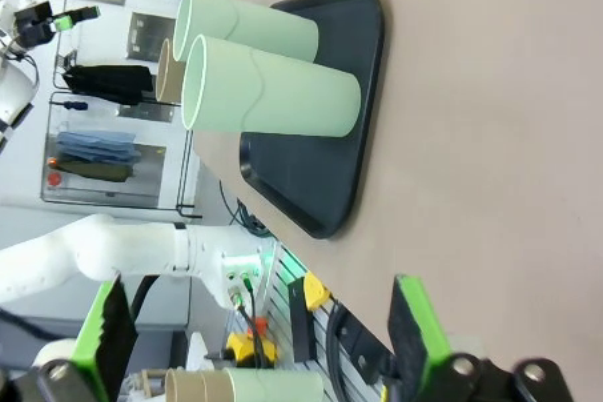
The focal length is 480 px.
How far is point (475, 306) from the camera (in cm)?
28.9
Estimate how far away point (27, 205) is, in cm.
412.7
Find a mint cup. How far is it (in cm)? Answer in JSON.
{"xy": [213, 15], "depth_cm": 49.0}
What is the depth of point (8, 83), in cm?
95.7
